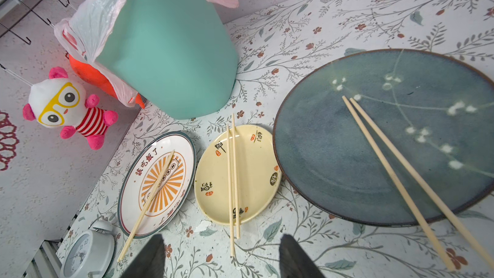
**Question:** What's the actual width across the mint-green bin?
[A] 43.9 cm
[B] 23.6 cm
**Answer:** B

**Question:** Let me check the distance from the white sunburst plate at (149, 162) to the chopstick at (444, 257).
[A] 6.8 cm
[B] 45.4 cm
[C] 12.7 cm
[D] 24.0 cm
**Answer:** B

**Question:** Find the depth of the mint-green bin.
[A] 118.1 cm
[B] 226.1 cm
[C] 61.7 cm
[D] 32.3 cm
**Answer:** D

**Question:** which one closer to camera, the white sunburst plate or the chopstick at (444, 257)?
[A] the white sunburst plate
[B] the chopstick
**Answer:** B

